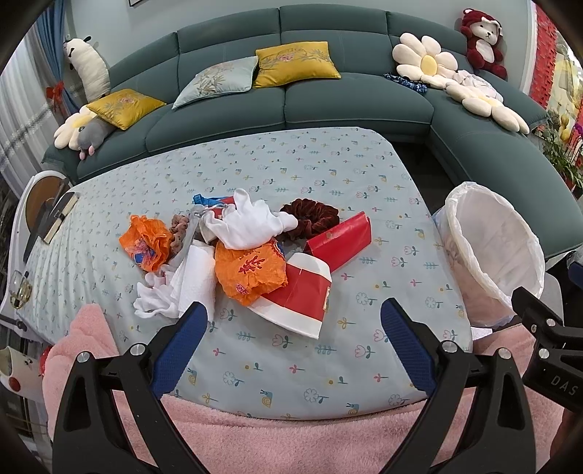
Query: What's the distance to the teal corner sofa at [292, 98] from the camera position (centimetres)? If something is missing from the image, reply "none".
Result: About 83.5 cm.
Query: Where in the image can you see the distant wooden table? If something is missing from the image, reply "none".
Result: none
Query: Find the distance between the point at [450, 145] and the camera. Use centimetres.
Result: About 67.6 cm.
